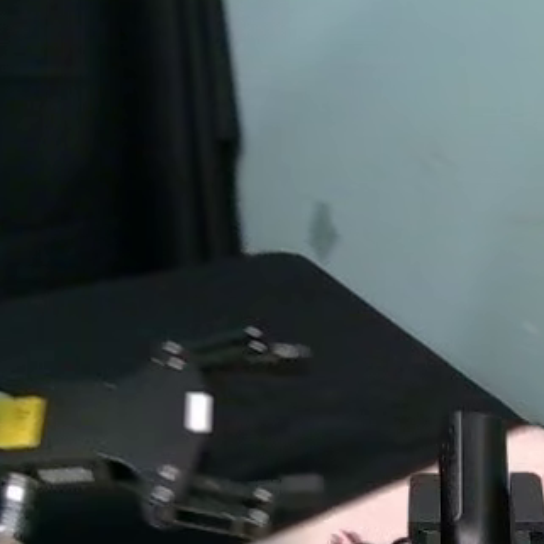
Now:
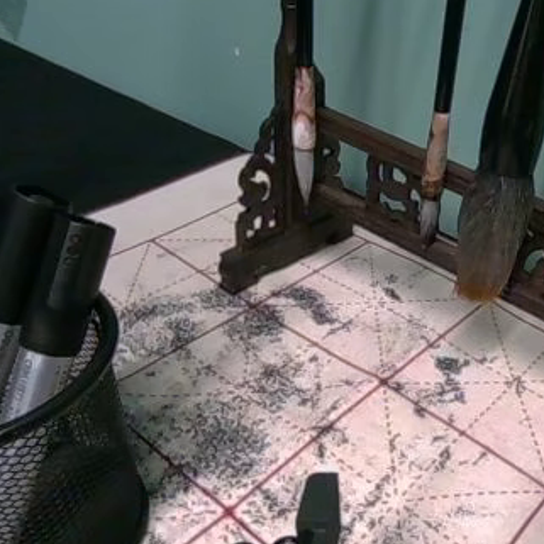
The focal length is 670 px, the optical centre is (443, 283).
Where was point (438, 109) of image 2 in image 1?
out of view
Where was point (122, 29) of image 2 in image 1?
[419, 280]
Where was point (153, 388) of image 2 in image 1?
out of view
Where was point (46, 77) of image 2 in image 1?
[345, 308]
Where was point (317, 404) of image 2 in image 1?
out of view
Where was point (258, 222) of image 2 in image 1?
out of view
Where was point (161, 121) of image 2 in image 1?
[443, 373]
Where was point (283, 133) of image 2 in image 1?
out of view
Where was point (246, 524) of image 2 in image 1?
out of view
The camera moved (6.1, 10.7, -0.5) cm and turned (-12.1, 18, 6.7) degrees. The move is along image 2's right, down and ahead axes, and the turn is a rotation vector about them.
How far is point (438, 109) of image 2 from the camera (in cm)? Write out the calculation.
Same point in image 1: out of view, so can't triangulate
Depth ≈ 29.6 cm
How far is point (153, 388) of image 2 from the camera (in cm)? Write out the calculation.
Same point in image 1: out of view, so can't triangulate
Depth ≈ 32.5 cm
